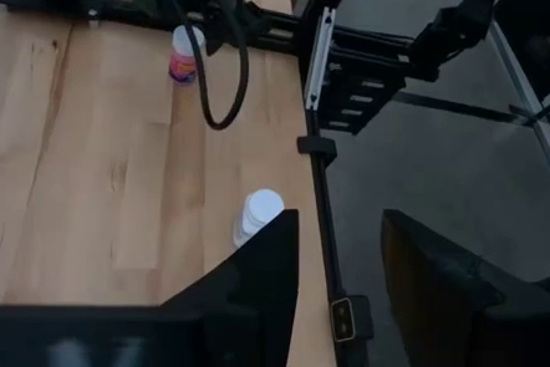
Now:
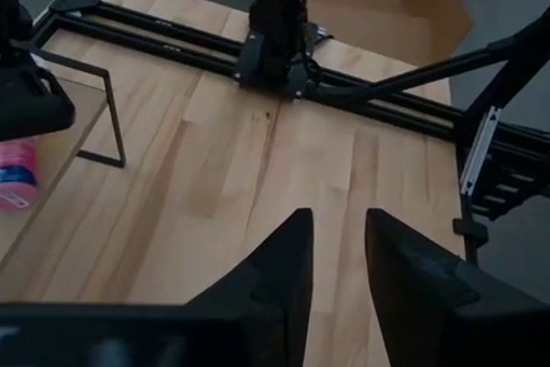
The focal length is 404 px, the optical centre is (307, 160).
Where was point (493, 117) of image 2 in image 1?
[328, 20]
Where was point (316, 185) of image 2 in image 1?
[129, 123]
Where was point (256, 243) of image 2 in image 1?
[48, 204]
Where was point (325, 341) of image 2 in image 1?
[150, 301]
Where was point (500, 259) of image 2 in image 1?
[382, 171]
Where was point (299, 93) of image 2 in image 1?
[93, 13]
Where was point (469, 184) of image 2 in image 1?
[313, 98]
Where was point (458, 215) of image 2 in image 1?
[303, 133]
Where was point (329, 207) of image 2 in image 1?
[147, 146]
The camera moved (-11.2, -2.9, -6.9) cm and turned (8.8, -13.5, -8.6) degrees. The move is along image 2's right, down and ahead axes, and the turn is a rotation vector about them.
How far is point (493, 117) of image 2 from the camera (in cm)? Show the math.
Same point in image 1: (328, 20)
Lens distortion: small
With the camera's turn undone = (328, 20) rotated by (-8.8, 13.5, 8.6) degrees = (440, 94)
Shift in x = 440 − 493 = -53 px
Pixels from centre = 440 − 307 = 133 px
Depth = (focal length × move right − pixels from centre × move ahead) / shift = (404 × (-11.2) − 133 × (-6.9)) / (-53) = (-4524.8 − (-917.7)) / (-53) = -3607.1 / (-53) = 68.1 cm
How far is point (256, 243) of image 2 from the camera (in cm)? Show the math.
Same point in image 1: (48, 204)
Lens distortion: small
With the camera's turn undone = (48, 204) rotated by (-8.8, 13.5, 8.6) degrees = (155, 230)
Shift in x = 155 − 256 = -101 px
Pixels from centre = 155 − 307 = -152 px
Depth = (focal length × move right − pixels from centre × move ahead) / shift = (404 × (-11.2) − (-152) × (-6.9)) / (-101) = (-4524.8 − 1048.8) / (-101) = -5573.6 / (-101) = 55.2 cm
